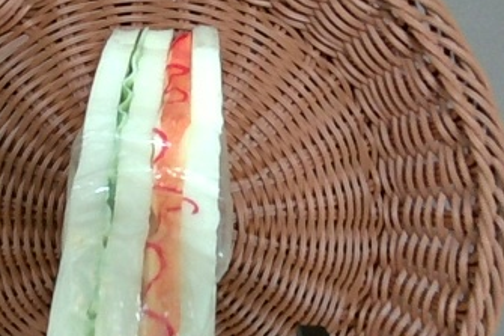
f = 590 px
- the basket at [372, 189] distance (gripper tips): 16.2 cm
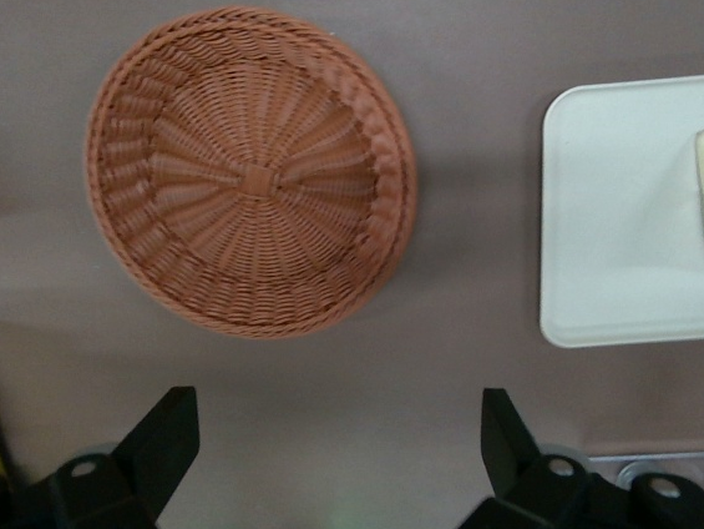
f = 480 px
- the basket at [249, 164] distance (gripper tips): 33.6 cm
